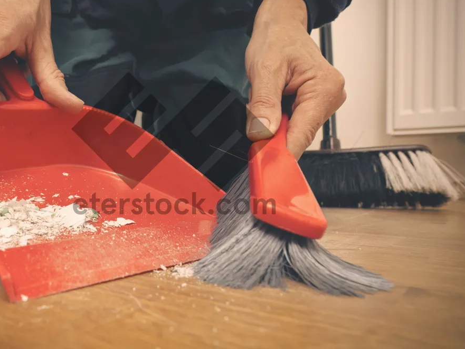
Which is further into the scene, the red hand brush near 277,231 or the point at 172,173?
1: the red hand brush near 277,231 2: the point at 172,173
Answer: 2
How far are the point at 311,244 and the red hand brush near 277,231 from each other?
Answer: 0.026 metres
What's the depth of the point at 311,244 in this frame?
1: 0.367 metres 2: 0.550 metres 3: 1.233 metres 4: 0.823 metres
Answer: 1
